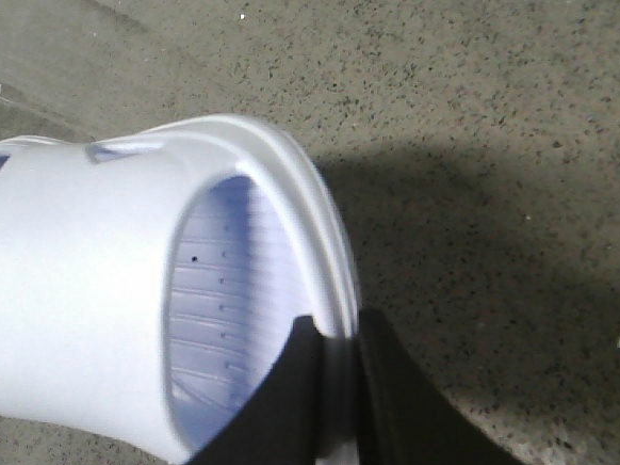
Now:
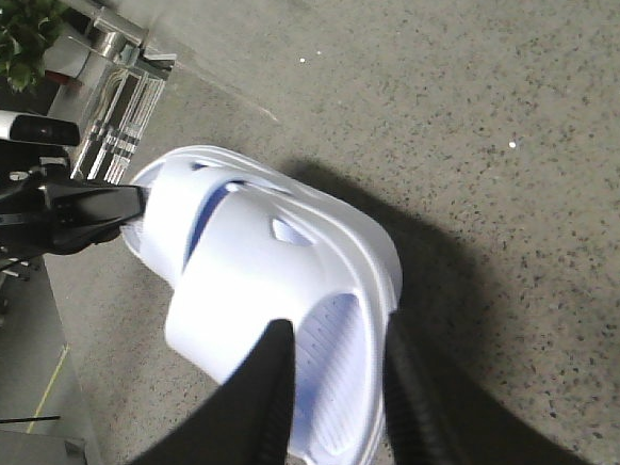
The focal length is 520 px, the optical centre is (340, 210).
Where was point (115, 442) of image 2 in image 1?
out of view
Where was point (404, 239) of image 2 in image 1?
hidden
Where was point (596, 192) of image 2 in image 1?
[443, 114]
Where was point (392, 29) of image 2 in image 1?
[235, 14]
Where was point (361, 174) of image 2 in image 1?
hidden
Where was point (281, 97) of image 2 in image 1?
[127, 101]
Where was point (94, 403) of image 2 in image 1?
out of view
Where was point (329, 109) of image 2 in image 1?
[182, 101]
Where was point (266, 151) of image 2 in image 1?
hidden
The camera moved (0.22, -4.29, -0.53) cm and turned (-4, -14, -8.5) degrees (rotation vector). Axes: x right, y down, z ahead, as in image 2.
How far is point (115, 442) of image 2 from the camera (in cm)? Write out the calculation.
Match in image 1: out of view, so can't triangulate
Estimated depth ≈ 50.6 cm
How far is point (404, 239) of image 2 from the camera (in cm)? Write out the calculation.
Match in image 1: hidden, so can't triangulate
Estimated depth ≈ 31.3 cm
